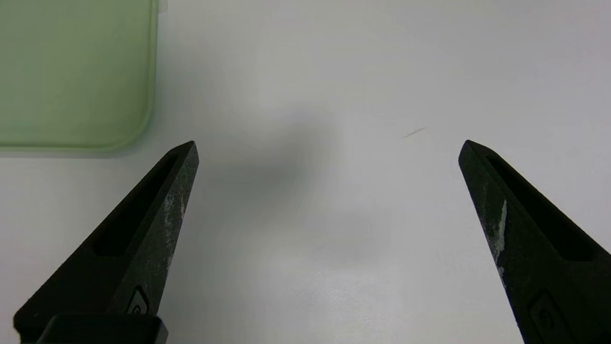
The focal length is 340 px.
Estimate the distance from the camera to pixel (23,165).
About 24cm.
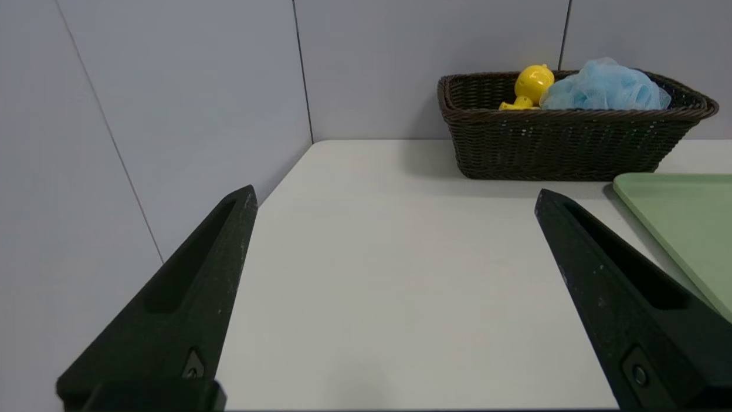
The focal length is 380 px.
Estimate the distance from the camera to pixel (105,117).
About 27cm.
